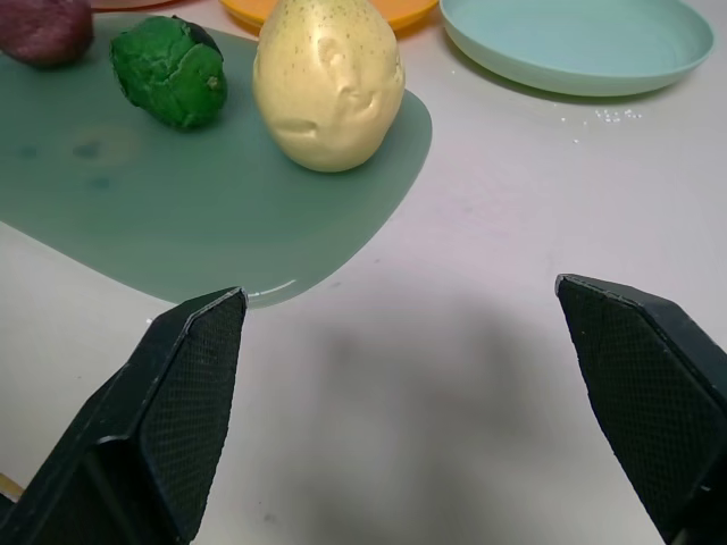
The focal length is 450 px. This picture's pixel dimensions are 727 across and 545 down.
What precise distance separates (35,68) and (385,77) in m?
0.253

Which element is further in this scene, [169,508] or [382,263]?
[382,263]

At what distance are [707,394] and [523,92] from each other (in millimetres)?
281

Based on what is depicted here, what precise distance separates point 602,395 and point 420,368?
0.084 metres

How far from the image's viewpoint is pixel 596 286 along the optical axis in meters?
0.088

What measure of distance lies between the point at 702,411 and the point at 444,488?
95 millimetres

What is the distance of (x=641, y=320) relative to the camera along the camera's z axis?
72 millimetres

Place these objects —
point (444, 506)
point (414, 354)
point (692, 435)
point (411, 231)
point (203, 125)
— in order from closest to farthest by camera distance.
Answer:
point (692, 435) < point (444, 506) < point (414, 354) < point (411, 231) < point (203, 125)

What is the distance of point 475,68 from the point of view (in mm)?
315

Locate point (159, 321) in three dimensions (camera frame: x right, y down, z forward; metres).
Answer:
(-0.034, 0.008, 0.075)

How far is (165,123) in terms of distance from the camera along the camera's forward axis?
24.6cm

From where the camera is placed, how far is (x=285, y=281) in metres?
0.189

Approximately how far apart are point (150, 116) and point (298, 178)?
109 mm

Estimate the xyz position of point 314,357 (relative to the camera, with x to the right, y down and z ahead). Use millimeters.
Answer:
(-17, 32, 167)

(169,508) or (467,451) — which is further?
(467,451)

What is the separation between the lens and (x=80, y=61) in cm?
30.3

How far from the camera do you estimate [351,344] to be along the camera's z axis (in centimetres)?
17.0

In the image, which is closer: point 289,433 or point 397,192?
point 289,433

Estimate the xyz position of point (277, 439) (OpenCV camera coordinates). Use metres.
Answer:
(-0.027, 0.056, 0.147)

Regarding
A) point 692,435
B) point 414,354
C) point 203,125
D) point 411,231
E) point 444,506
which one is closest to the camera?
point 692,435

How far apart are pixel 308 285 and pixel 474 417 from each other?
0.082 metres

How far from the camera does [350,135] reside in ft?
0.669

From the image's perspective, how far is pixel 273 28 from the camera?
189 mm
